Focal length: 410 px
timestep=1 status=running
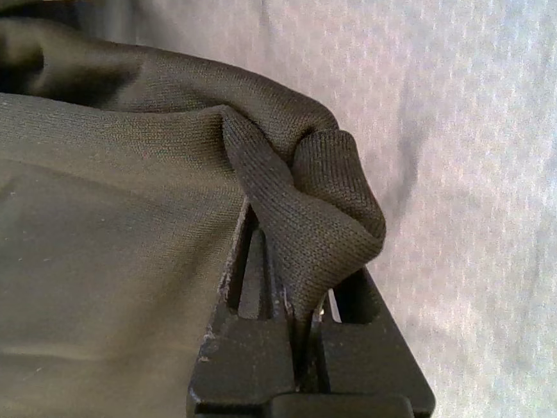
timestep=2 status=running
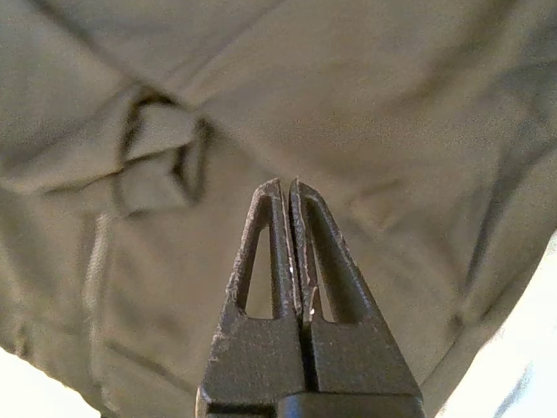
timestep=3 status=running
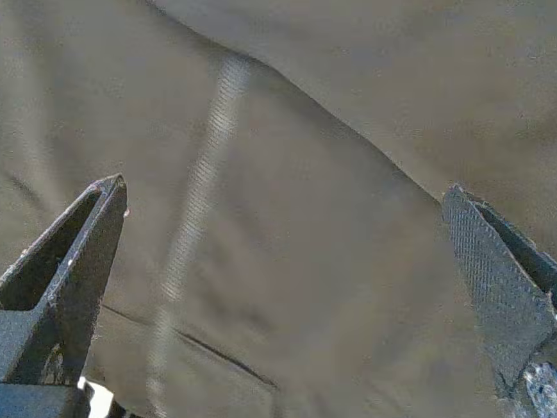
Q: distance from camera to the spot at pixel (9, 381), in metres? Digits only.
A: 0.060
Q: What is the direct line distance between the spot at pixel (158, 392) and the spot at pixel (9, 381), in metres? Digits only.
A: 0.307
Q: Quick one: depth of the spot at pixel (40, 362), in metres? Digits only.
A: 0.069
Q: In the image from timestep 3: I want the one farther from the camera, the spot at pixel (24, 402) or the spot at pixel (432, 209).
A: spot at pixel (432, 209)
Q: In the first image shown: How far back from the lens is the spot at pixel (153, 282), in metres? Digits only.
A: 0.167
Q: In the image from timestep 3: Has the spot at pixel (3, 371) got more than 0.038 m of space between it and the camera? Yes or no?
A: yes
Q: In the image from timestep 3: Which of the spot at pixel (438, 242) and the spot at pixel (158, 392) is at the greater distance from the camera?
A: spot at pixel (158, 392)
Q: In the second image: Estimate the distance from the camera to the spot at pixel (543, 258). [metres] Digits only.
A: 0.227
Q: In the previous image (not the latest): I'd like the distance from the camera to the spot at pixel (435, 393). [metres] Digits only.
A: 0.247
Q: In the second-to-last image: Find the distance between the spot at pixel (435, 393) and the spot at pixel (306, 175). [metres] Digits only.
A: 0.149
